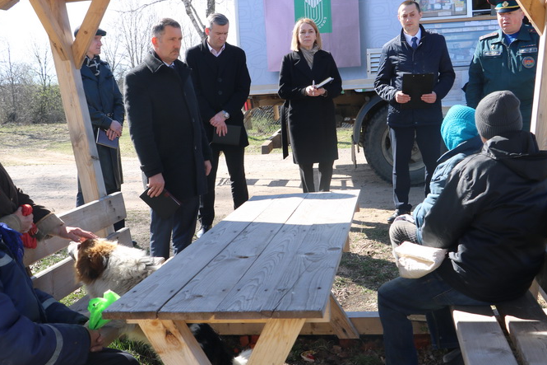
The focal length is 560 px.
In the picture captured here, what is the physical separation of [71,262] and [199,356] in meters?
1.43

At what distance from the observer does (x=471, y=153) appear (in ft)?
9.67

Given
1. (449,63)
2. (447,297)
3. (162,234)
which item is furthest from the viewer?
(449,63)

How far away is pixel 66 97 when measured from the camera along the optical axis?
4213 mm

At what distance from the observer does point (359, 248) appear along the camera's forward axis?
494 cm

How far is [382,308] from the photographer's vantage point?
2.66 meters

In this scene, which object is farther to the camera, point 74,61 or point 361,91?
point 361,91

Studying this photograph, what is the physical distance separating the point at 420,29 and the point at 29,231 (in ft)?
12.5

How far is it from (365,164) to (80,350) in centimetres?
769

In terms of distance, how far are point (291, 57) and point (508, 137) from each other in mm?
3178

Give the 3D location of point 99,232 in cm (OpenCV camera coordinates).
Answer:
(-131, 38, 419)

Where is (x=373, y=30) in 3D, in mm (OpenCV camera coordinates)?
(1193, -1813, 6700)

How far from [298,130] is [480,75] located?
168 cm

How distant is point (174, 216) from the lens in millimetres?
3983

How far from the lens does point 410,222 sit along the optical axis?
302 cm

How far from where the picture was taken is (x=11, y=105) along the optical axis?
23598 millimetres

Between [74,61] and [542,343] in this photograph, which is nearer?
[542,343]

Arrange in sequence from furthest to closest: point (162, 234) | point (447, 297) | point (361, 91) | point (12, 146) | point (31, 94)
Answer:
point (31, 94) > point (12, 146) > point (361, 91) > point (162, 234) > point (447, 297)

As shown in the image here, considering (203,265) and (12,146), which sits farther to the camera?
(12,146)

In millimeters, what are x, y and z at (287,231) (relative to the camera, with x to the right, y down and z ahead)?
(74, 263, 3026)

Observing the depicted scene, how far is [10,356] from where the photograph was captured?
1.69 metres

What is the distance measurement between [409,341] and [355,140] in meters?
4.63

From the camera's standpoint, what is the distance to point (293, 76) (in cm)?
527
